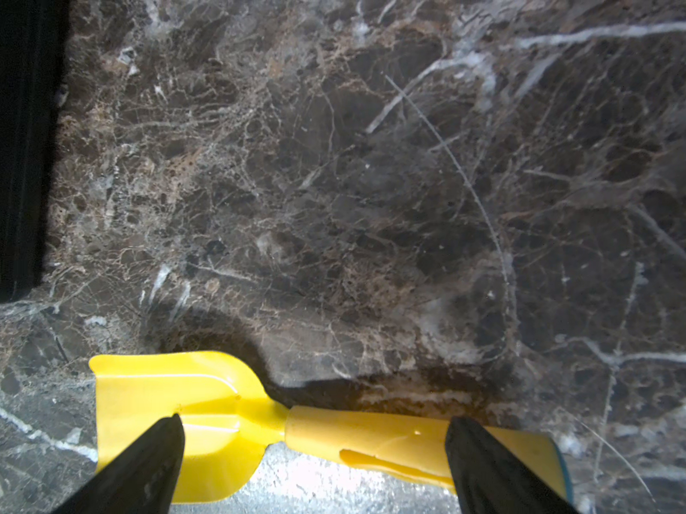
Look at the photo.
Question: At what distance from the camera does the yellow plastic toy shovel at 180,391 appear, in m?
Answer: around 0.13 meters

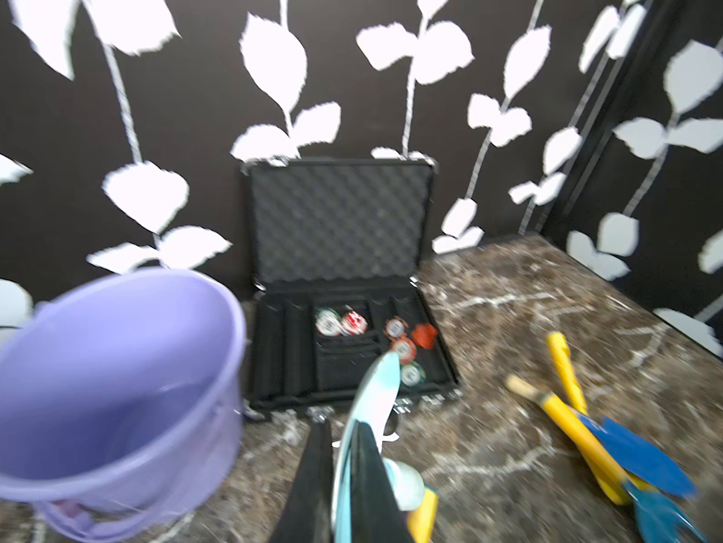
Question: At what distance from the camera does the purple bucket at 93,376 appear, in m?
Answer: around 0.31 meters

